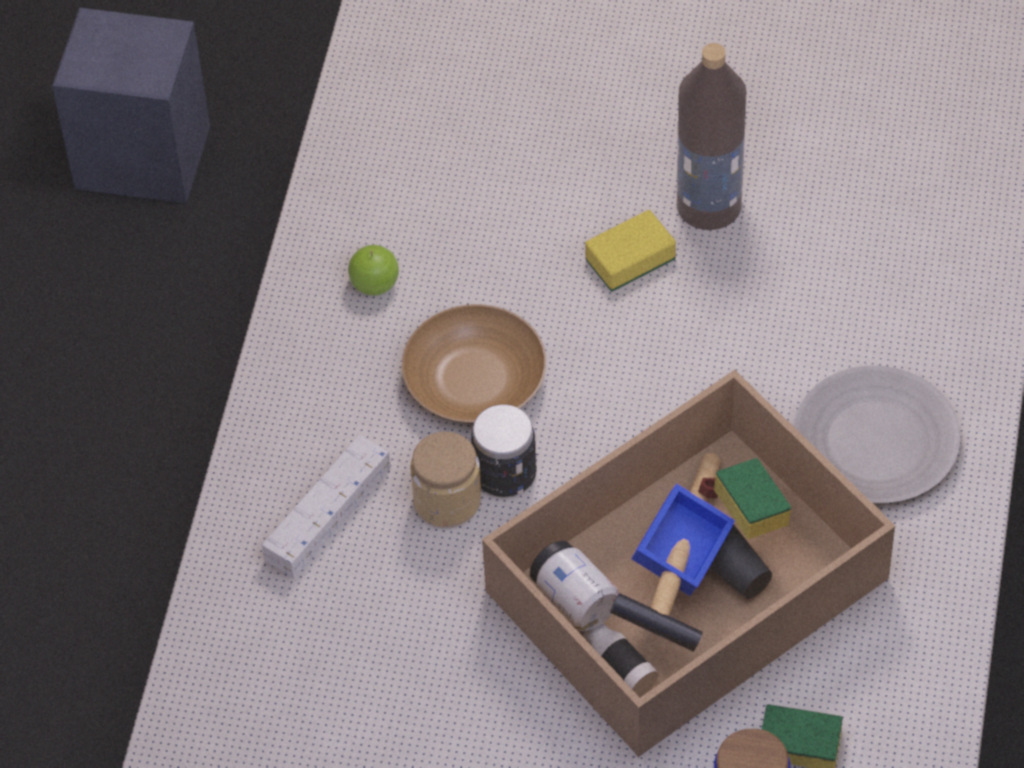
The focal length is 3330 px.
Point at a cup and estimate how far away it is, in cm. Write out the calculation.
Location: (741, 565)
Endpoints: (721, 546), (767, 583)
Size in the image = √((767 - 721)² + (583 - 546)²) = 59 px
Actual size ≈ 7.2 cm
Distance from the camera = focal length × actual size / size in the image = 3330 × 7.2 / 59 = 406.4 cm
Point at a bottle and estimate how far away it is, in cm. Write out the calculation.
Location: (622, 658)
Endpoints: (595, 628), (650, 687)
Size in the image = √((650 - 595)² + (687 - 628)²) = 81 px
Actual size ≈ 9.8 cm
Distance from the camera = focal length × actual size / size in the image = 3330 × 9.8 / 81 = 402.9 cm
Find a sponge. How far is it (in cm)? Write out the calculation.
Location: (752, 498)
Endpoints: (731, 466), (773, 529)
Size in the image = √((773 - 731)² + (529 - 466)²) = 76 px
Actual size ≈ 9.6 cm
Distance from the camera = focal length × actual size / size in the image = 3330 × 9.6 / 76 = 420.6 cm
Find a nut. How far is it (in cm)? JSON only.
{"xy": [707, 488], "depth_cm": 412.5}
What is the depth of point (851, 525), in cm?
410.6
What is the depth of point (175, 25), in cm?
533.7
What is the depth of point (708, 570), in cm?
413.2
